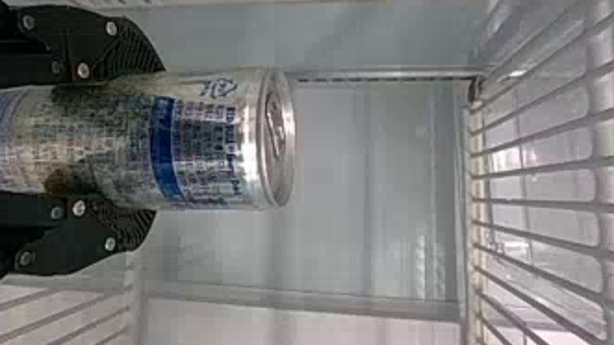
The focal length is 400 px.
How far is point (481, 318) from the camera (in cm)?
28.3
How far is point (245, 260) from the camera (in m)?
0.36
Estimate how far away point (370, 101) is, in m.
0.35
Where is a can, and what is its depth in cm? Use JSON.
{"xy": [166, 140], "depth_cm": 13.8}
